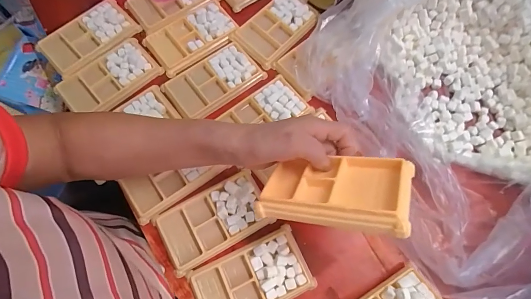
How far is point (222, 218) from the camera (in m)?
0.391
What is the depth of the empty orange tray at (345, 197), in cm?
30.4
